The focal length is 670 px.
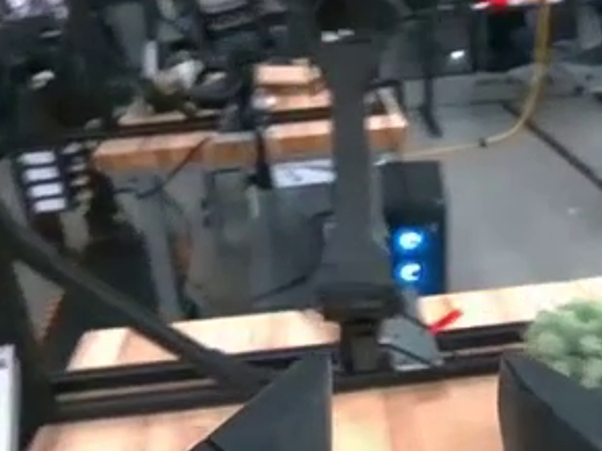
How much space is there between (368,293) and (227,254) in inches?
78.05

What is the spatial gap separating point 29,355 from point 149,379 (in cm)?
13.0

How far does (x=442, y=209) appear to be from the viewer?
6.969 ft

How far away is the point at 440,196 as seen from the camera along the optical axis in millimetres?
2186

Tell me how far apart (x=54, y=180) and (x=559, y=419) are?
185.4 cm

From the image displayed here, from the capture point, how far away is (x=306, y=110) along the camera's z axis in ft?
5.93

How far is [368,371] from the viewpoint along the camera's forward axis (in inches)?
29.02

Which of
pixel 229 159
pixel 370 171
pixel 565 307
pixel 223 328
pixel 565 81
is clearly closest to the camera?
pixel 565 307

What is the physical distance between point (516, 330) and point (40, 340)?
53.3cm

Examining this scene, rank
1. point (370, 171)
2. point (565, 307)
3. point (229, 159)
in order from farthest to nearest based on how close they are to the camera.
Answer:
point (229, 159) > point (370, 171) > point (565, 307)

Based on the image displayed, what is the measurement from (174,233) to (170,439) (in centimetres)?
118.9

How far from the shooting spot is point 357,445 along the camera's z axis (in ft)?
2.15

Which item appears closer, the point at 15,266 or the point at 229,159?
the point at 15,266

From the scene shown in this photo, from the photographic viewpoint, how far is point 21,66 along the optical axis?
71.88 inches

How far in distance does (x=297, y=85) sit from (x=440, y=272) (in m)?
0.75

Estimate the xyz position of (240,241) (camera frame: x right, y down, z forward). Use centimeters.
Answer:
(-23.4, 6.9, 272.1)

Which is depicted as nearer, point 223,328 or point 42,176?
point 223,328

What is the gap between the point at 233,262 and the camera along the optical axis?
2573 millimetres

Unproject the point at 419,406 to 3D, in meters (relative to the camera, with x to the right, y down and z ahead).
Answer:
(0.127, 0.193, 0.696)

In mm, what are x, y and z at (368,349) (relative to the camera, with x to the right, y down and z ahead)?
(76, 137, 735)

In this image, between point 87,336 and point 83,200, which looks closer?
point 87,336

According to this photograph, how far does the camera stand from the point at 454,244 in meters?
2.89

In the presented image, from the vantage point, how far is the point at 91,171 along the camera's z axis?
179.3 centimetres
